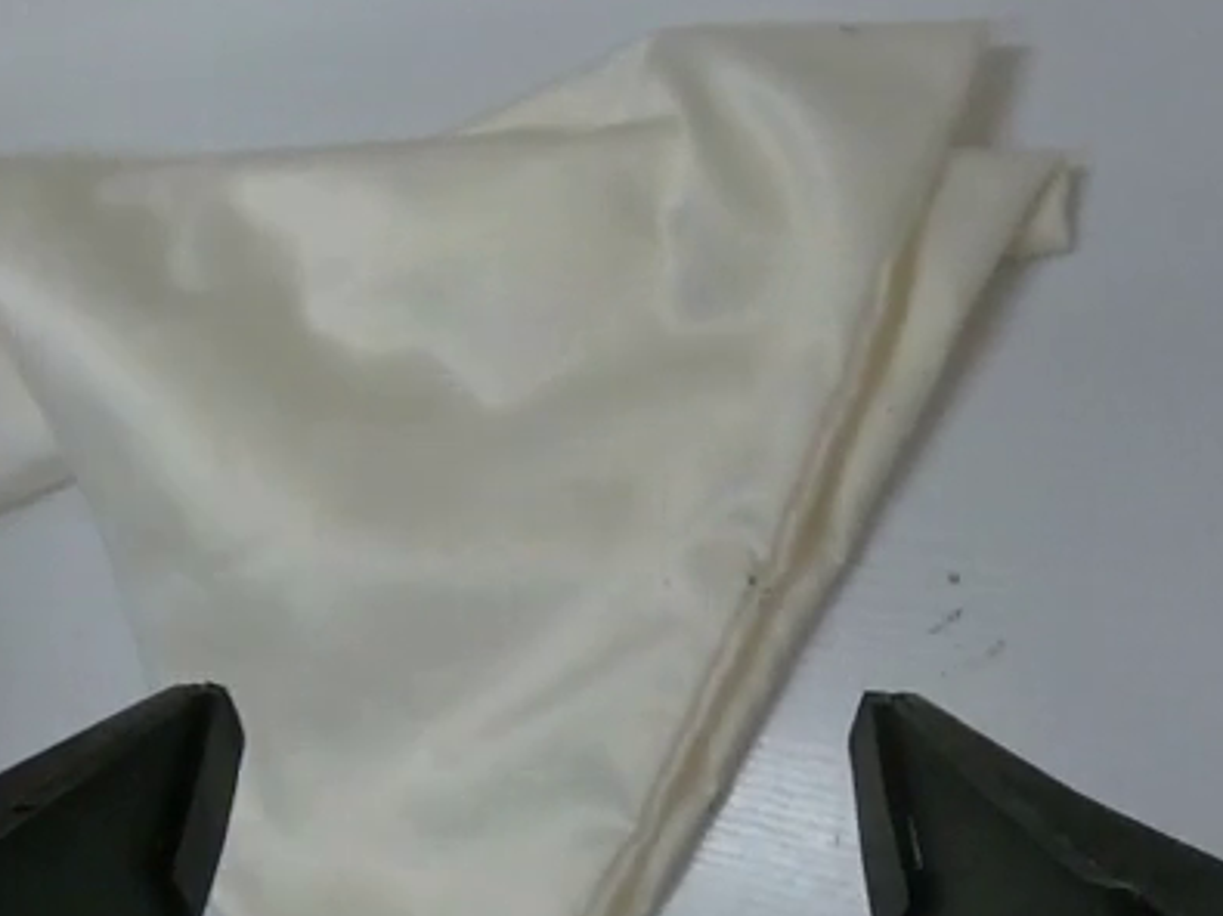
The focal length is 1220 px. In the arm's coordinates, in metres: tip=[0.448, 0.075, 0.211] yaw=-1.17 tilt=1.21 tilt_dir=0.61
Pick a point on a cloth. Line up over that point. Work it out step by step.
Cloth: pixel (481, 440)
Spot straight below the gripper: (925, 825)
Offset right in the image ~ -0.134 m
Offset up in the image ~ 0.127 m
Image right, in the arm's axes = (cos(yaw), sin(yaw)) = (cos(-1.17), sin(-1.17)) = (0.390, -0.921)
Image up, in the arm's axes = (-sin(yaw), cos(yaw)) = (0.921, 0.390)
Move = offset right * image right + offset up * image up = -0.134 * (0.390, -0.921) + 0.127 * (0.921, 0.390) = (0.065, 0.173) m
New position = tip + move = (0.448, 0.075) + (0.065, 0.173) = (0.513, 0.248) m
Length of the move = sqrt(0.065**2 + 0.173**2) = 0.185 m
Already lined up (within 0.02 m)? 0.185 >= 0.02, so no
